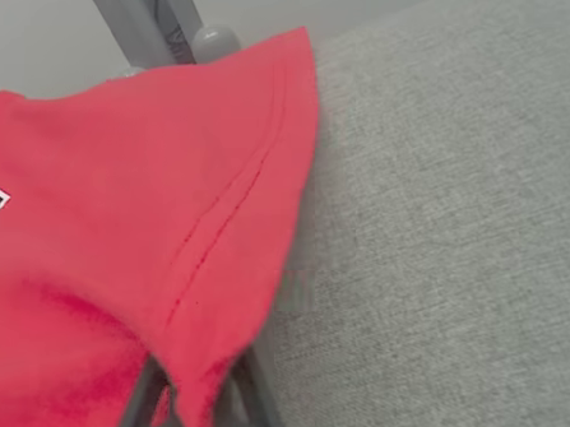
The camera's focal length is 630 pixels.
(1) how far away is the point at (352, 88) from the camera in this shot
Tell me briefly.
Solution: The range from the camera to the point at (352, 88) is 23 cm.
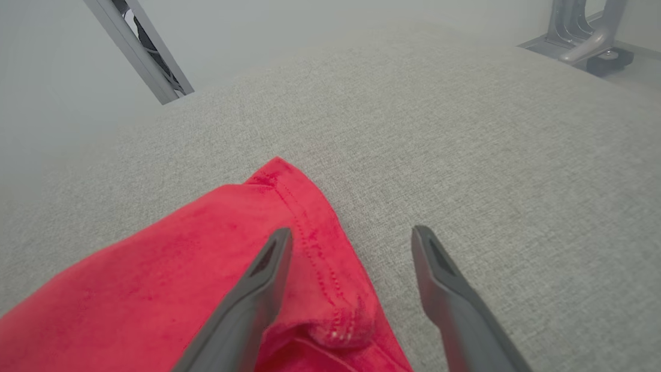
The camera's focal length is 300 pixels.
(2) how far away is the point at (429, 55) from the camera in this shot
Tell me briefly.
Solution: The range from the camera to the point at (429, 55) is 26 cm.
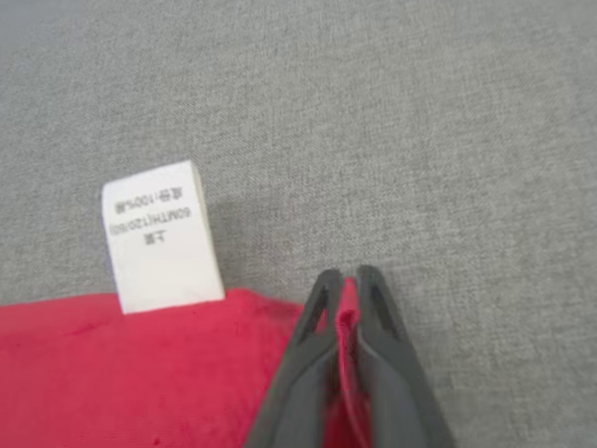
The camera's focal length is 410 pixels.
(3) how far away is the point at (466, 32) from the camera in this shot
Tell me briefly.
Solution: The range from the camera to the point at (466, 32) is 12 cm.
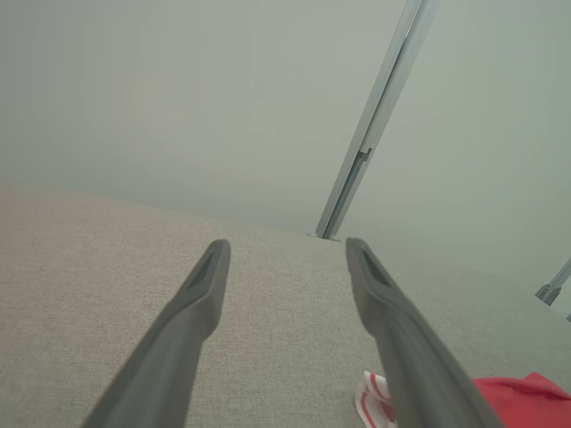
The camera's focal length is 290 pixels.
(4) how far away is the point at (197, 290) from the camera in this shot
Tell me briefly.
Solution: The range from the camera to the point at (197, 290) is 8 cm.
